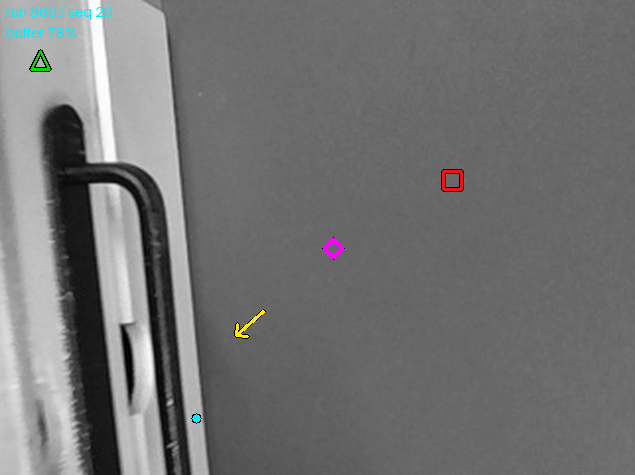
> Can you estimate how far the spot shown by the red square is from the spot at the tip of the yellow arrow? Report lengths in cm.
about 14.5 centimeters
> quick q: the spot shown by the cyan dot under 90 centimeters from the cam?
yes
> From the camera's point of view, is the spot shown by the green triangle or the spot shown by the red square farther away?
the spot shown by the red square
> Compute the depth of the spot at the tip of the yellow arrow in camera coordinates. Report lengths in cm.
about 42.5 centimeters
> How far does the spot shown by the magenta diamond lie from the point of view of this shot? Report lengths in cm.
about 41.6 centimeters
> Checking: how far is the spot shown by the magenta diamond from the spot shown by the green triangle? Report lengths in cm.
about 20.7 centimeters
